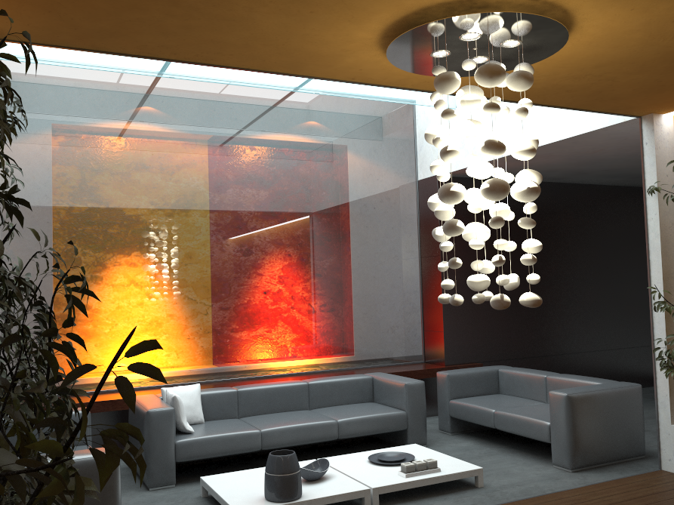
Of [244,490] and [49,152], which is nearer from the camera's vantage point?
[244,490]

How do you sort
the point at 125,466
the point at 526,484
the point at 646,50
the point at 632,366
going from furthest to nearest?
the point at 632,366, the point at 125,466, the point at 526,484, the point at 646,50

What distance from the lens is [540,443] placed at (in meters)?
6.66

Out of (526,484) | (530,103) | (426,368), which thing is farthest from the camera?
(426,368)

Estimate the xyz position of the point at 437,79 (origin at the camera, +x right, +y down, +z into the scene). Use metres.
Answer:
(0.53, -0.91, 3.52)

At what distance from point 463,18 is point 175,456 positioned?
13.7 feet

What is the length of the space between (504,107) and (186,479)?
410 centimetres

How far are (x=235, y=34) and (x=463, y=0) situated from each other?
1221 mm

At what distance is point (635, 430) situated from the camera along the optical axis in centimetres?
591

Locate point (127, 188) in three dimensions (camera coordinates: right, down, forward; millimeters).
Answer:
(-2270, -697, 7295)

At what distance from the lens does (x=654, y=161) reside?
5609mm

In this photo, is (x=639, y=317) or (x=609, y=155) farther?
(x=639, y=317)

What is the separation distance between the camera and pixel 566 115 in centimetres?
651

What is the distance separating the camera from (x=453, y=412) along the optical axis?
7.07 meters

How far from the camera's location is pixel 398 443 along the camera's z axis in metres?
6.76

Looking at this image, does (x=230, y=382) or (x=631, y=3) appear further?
(x=230, y=382)

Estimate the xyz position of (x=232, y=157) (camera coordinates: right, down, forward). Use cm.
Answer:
(-122, -111, 783)

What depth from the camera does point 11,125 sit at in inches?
104

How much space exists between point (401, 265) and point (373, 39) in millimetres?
5176

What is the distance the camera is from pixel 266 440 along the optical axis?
5.94 m

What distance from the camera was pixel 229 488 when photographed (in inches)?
197

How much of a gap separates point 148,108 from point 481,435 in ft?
16.7

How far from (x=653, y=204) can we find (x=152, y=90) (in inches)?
207
